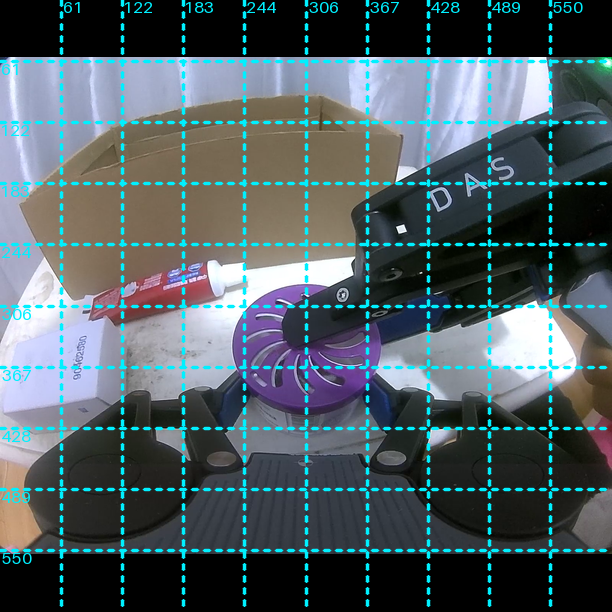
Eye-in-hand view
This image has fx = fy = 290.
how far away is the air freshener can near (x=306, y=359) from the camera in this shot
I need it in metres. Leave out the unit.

0.118

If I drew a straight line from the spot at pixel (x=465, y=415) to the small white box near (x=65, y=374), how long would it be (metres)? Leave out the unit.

0.205

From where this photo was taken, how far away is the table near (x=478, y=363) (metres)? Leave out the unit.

0.176

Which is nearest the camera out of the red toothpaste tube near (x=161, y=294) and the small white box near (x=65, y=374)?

small white box

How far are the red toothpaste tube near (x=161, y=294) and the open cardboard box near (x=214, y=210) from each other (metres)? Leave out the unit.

0.072

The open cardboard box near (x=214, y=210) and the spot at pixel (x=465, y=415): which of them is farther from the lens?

open cardboard box near (x=214, y=210)

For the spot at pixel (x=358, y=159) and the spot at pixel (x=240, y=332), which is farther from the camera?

spot at pixel (x=358, y=159)

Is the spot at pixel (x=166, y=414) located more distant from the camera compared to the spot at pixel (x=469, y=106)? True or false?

False.

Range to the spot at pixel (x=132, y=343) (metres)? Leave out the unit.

0.190

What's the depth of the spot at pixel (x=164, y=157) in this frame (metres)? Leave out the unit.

0.150

